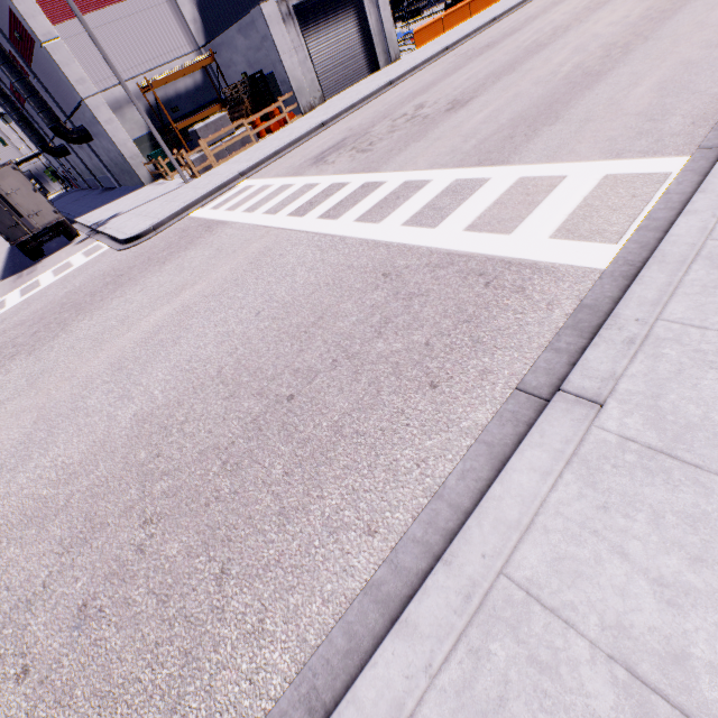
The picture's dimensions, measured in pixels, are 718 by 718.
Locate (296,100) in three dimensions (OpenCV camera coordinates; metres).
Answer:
(-3.50, -14.52, 20.16)

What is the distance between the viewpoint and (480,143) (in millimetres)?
8523

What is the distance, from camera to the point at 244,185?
14375 millimetres

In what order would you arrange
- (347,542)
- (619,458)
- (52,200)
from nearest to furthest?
(619,458) < (347,542) < (52,200)

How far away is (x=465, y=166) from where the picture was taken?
785 centimetres

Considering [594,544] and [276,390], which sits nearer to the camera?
[594,544]

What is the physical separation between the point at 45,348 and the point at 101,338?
2.19 meters

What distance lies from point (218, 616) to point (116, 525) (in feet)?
6.35

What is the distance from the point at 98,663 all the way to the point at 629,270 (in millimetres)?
6367

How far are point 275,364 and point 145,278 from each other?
7.41 m

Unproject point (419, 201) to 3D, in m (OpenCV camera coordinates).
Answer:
(1.24, -3.25, 7.41)

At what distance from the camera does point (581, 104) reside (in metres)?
8.01

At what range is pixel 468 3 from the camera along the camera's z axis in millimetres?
26047

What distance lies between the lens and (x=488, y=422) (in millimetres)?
3297

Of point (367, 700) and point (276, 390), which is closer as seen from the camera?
point (367, 700)

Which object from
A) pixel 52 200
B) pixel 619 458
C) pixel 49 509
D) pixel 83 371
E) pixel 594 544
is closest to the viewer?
pixel 594 544

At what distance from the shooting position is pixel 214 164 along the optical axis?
18.5m

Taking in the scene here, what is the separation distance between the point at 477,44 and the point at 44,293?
23404 mm

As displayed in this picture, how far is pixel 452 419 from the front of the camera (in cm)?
351

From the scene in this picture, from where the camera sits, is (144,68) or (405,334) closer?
(405,334)

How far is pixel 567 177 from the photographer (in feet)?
19.7

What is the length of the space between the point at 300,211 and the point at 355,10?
2031 centimetres

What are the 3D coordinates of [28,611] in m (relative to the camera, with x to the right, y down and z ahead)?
(-3.36, 2.57, 3.65)
